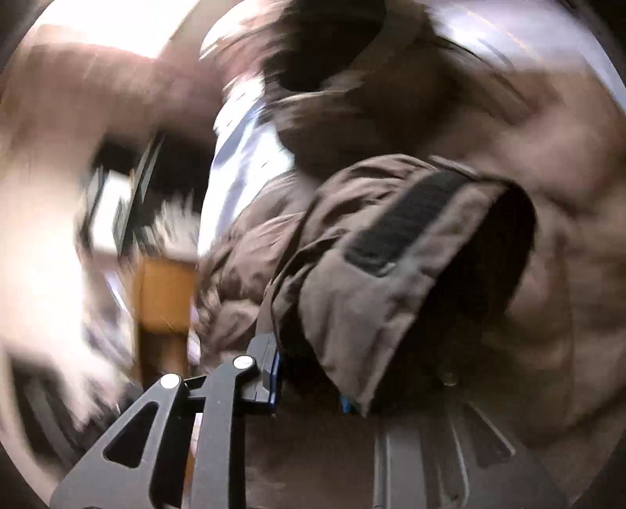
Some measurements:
Q: Distance of the point at (x=345, y=143) from the lens, in inches?
A: 6.7 in
Q: Which is the far one, the point at (x=466, y=77) or the point at (x=174, y=276)?
A: The point at (x=174, y=276)
Q: Please tell me the depth of the point at (x=173, y=149) as seen from the camera. In inches, please.
A: 50.3 in
Q: what is distance of the point at (x=151, y=251) to the camera
In inches, please.
A: 43.6 in
Q: What's the distance to the point at (x=260, y=165) from the camera position, in inches?
A: 13.8 in
